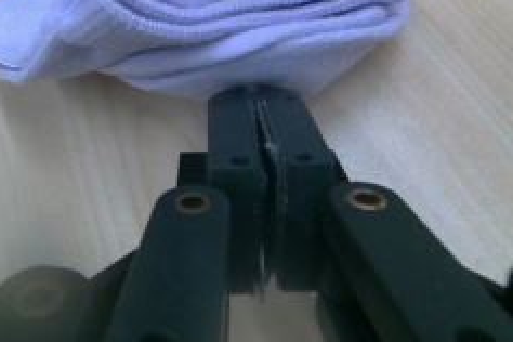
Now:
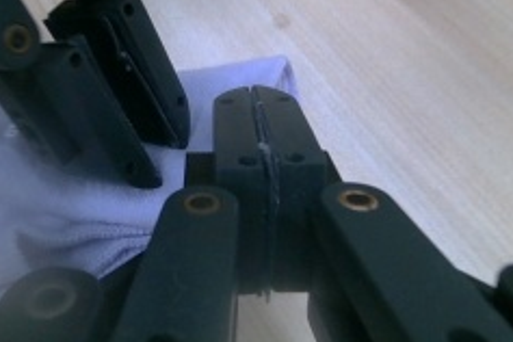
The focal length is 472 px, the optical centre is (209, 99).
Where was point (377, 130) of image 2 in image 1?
[482, 69]
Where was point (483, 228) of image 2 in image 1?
out of view
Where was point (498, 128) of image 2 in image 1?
out of view
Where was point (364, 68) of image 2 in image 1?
out of view
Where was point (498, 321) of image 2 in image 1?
on the gripper
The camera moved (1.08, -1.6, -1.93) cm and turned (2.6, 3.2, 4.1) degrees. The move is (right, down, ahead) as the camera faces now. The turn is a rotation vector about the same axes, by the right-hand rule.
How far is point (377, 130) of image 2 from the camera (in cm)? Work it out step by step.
Match in image 1: (482, 69)
Lens distortion: small
With the camera's turn undone = (482, 69) rotated by (-2.6, -3.2, -4.1) degrees = (445, 73)
Shift in x = 445 - 377 = 68 px
Pixels from centre = 445 - 209 = 236 px
Depth = (focal length · move right - pixels from centre · move ahead) / shift = (472 · 1.08 - 236 · (-1.93)) / 68 = (509.76 - (-455.48)) / 68 = 965.24 / 68 = 14.2 cm
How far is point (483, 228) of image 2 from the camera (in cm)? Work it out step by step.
Match in image 1: out of view, so can't triangulate
Depth ≈ 12.2 cm
